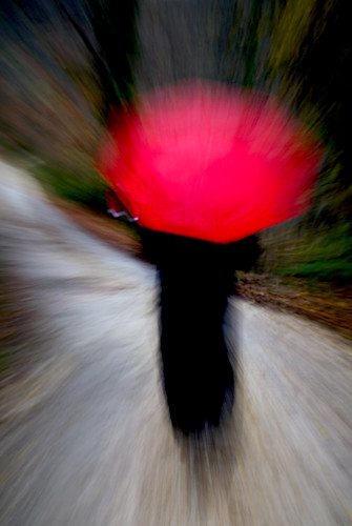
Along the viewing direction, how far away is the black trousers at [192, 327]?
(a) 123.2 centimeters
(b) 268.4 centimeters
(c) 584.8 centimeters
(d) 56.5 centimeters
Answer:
(a)
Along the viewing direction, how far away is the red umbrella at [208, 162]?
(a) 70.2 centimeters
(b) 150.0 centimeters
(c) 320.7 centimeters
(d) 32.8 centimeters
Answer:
(b)
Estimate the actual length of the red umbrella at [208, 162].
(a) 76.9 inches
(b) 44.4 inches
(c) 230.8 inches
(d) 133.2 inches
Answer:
(b)
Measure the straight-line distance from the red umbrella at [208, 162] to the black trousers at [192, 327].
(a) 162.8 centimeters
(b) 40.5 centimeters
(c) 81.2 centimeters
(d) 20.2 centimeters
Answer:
(c)
